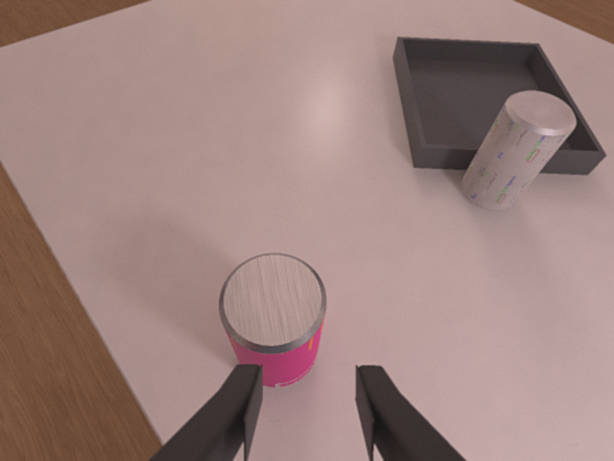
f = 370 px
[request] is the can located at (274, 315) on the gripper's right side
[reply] no
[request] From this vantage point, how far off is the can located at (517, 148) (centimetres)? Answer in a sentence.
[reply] Seen from the camera, the can located at (517, 148) lies at a depth of 36.3 centimetres.
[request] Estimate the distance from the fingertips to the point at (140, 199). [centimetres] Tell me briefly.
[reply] Distance from the fingertips to the point at (140, 199): 36.7 centimetres.
